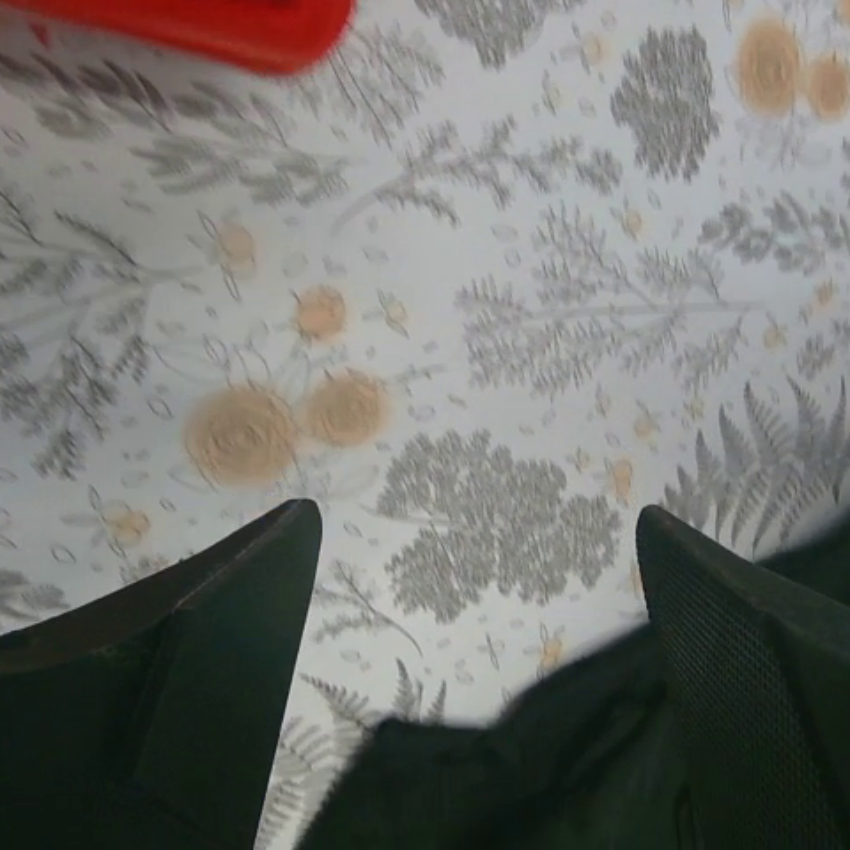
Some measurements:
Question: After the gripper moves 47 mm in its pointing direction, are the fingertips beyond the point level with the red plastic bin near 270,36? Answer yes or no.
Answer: No.

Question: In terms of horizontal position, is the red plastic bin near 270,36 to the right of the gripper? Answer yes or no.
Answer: No.

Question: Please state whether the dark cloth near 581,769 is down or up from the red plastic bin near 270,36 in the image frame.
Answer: Down.

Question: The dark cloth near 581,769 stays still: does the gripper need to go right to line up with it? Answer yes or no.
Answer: Yes.

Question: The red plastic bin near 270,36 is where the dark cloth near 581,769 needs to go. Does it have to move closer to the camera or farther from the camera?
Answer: Closer.

